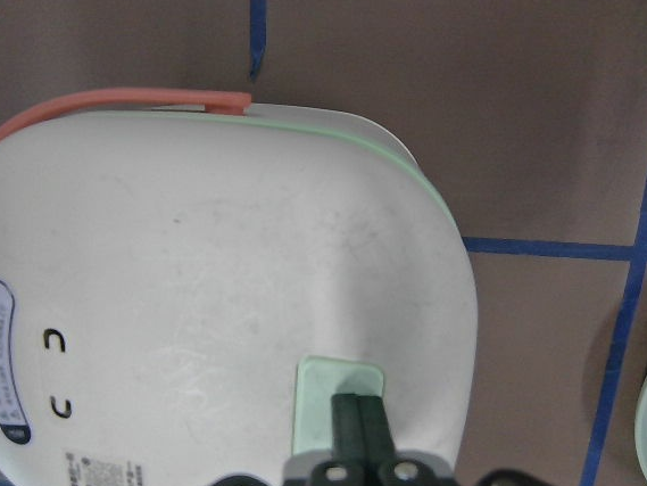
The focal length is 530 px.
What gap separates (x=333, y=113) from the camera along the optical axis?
0.870ft

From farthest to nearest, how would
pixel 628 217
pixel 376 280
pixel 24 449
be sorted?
pixel 628 217 → pixel 24 449 → pixel 376 280

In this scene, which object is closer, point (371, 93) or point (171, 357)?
point (171, 357)

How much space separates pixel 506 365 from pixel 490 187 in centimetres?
12.6

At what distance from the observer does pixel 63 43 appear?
12.76 inches

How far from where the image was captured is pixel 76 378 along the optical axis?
0.18 meters

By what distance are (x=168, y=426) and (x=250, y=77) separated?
0.699ft

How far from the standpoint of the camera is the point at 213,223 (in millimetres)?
164

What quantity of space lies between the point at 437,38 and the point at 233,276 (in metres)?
0.21

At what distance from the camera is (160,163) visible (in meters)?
0.17

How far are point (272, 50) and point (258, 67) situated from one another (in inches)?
0.51

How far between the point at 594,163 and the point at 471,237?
0.274 ft

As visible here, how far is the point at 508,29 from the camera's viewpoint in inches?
11.61

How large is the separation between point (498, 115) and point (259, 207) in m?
0.20

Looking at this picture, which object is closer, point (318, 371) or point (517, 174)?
point (318, 371)

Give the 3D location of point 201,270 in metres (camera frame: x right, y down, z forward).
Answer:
(-0.039, 0.009, 0.168)

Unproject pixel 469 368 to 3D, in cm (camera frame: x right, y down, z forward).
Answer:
(4.8, 4.2, 17.6)

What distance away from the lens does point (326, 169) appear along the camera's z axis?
0.16m

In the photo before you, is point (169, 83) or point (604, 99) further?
point (169, 83)

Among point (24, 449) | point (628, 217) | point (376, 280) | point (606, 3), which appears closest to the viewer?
point (376, 280)

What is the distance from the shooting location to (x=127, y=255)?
0.563 feet

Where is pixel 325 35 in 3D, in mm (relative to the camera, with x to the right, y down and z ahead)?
(1, -122, 306)

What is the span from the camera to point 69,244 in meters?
0.17
